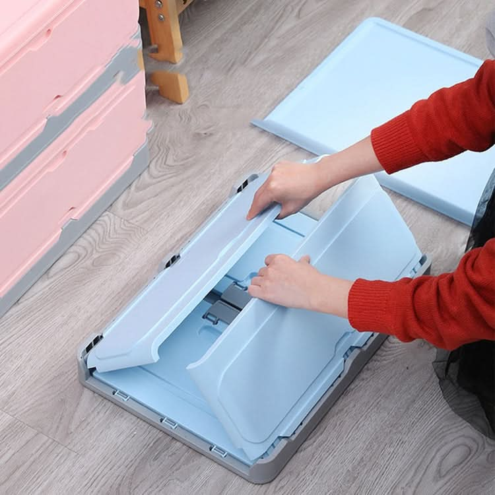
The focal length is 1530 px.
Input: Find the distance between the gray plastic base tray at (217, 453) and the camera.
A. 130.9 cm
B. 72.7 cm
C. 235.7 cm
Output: C. 235.7 cm
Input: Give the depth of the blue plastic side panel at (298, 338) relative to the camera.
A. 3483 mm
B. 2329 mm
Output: B. 2329 mm
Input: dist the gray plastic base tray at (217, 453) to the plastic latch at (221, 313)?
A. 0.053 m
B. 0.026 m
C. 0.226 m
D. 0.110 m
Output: C. 0.226 m
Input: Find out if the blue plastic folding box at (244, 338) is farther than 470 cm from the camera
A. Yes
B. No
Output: B. No
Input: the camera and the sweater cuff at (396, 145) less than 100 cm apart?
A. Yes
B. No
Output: B. No
